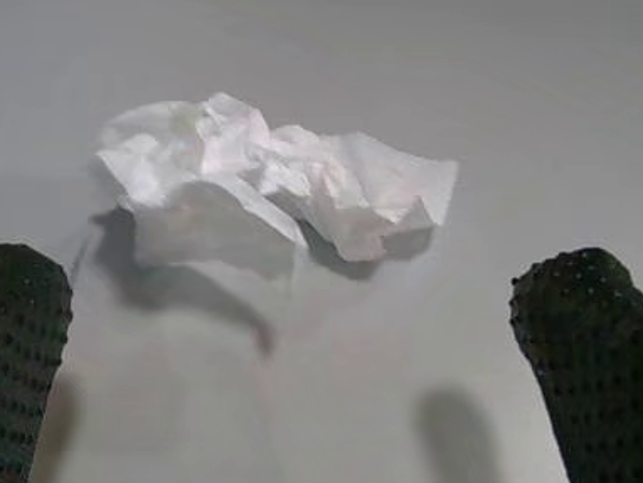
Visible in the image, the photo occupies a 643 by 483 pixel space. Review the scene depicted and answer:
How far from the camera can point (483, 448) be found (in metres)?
0.134

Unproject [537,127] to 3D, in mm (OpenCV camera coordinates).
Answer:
(76, -41, 250)

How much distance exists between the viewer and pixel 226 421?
12.7 centimetres

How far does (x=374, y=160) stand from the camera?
0.181m

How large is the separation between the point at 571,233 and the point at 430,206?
0.052m

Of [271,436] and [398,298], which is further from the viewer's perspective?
[398,298]

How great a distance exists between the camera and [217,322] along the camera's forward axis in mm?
145

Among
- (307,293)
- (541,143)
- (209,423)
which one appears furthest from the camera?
(541,143)

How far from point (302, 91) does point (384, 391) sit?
0.135 meters

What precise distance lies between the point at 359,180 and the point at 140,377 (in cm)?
7.2

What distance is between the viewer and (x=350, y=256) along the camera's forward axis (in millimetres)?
165

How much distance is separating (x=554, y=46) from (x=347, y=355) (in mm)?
235

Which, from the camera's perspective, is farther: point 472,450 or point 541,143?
point 541,143

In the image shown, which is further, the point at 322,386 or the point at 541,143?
the point at 541,143

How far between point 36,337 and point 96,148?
0.122 m

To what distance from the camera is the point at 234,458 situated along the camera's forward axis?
12.1cm

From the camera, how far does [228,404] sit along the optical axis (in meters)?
0.130

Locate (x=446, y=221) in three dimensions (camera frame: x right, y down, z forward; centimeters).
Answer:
(3.4, -0.6, 19.3)

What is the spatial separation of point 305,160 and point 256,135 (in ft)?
0.046

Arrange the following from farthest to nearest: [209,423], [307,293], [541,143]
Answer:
[541,143] → [307,293] → [209,423]

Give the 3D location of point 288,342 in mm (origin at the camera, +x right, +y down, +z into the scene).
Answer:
(-7, 21, 145)

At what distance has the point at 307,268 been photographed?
6.39 inches

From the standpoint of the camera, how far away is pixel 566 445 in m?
0.094
